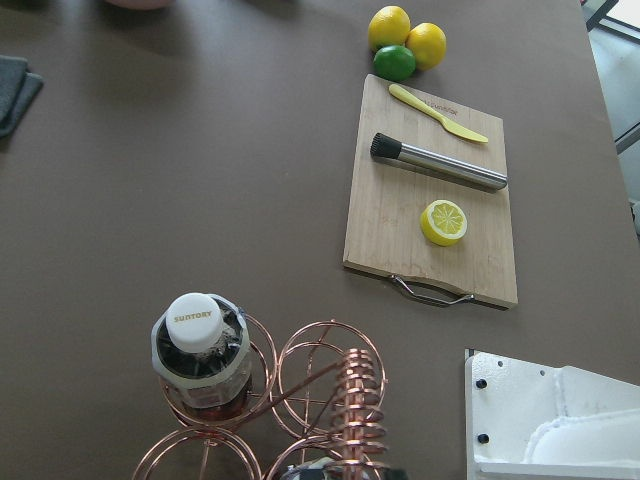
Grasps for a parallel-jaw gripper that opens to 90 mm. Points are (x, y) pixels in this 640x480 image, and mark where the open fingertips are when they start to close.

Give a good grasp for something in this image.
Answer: [[428, 183], [456, 157]]

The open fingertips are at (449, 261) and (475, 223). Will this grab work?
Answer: No

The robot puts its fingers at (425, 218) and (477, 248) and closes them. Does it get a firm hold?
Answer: No

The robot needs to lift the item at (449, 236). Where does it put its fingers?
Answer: [[419, 204], [463, 246]]

